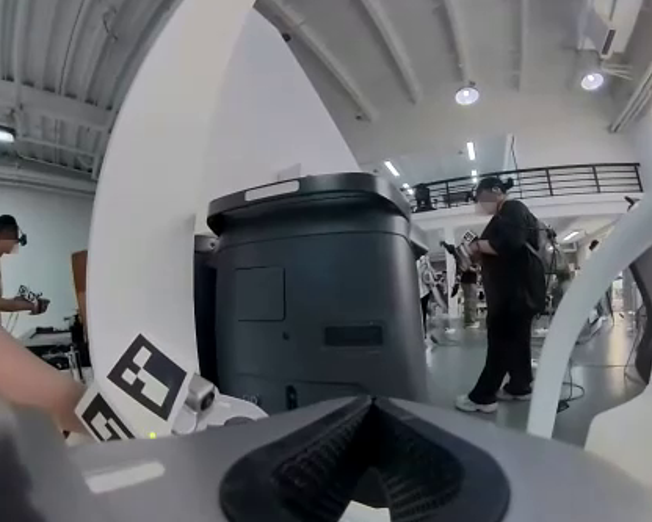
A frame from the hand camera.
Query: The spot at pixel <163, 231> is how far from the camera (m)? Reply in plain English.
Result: The camera sees the spot at pixel <163, 231> at a depth of 0.528 metres.
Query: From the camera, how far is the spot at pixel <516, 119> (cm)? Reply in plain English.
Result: The spot at pixel <516, 119> is at a depth of 393.6 centimetres.
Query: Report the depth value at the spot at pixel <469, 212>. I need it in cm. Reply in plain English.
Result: The distance between the lens and the spot at pixel <469, 212> is 496.3 centimetres.
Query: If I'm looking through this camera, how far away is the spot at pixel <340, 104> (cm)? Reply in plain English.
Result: The distance between the lens and the spot at pixel <340, 104> is 560.4 centimetres.
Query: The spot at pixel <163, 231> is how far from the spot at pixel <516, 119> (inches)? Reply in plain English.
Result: The direct distance between the spot at pixel <516, 119> and the spot at pixel <163, 231> works out to 259.6 inches.
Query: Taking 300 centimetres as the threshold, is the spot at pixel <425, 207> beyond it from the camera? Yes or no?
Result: yes
